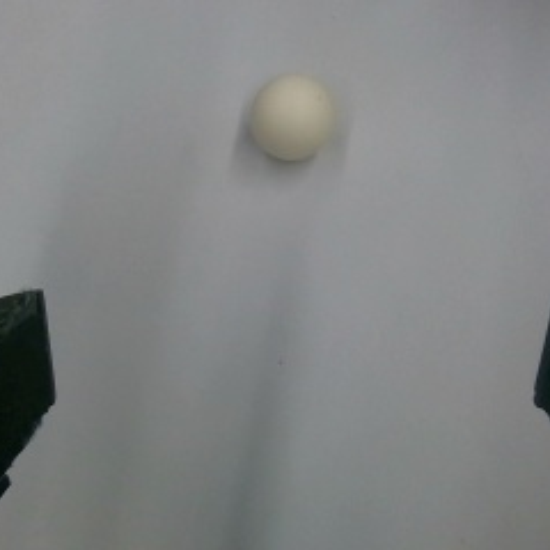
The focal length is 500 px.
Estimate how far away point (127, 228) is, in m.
0.266
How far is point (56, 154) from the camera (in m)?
0.285
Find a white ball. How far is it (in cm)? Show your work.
Pixel: (292, 120)
Edge pixels: (292, 74), (292, 159)
Span in the image = 159 - 74 = 85 px
True span ≈ 3.8 cm
Distance from the camera = focal length · true span / span in the image = 500 · 3.8 / 85 = 22.4 cm
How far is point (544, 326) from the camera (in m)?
0.222
